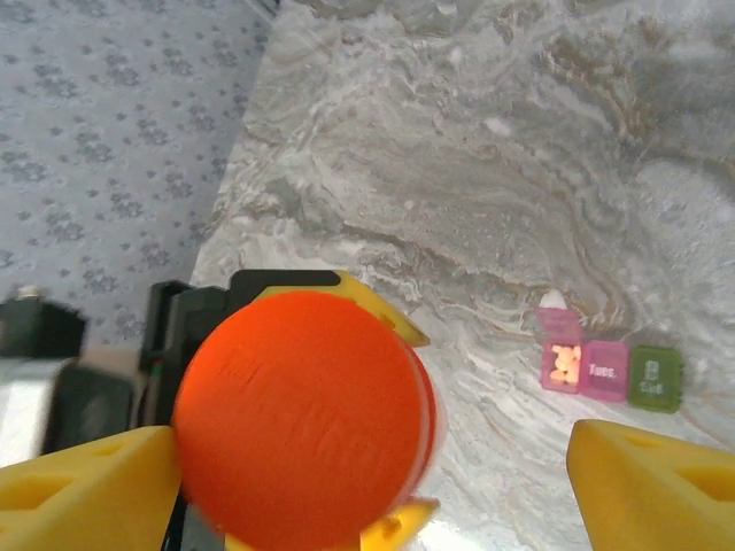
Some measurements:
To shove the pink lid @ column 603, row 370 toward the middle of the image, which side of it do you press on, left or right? right
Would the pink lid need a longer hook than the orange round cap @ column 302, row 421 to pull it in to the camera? yes
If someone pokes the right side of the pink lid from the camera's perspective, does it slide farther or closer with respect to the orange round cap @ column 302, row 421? closer
